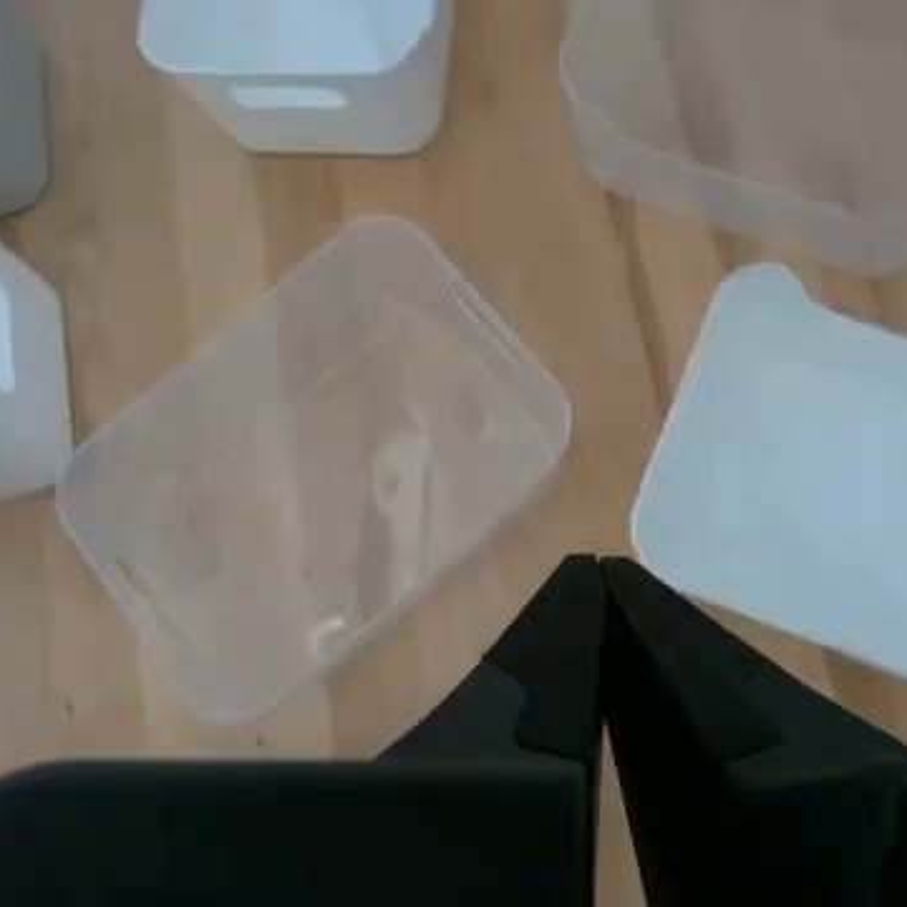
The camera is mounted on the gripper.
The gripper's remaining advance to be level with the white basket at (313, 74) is 12.6 inches.
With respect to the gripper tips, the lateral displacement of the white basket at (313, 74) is 4.3 inches left.
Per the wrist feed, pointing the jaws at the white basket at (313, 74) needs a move up.
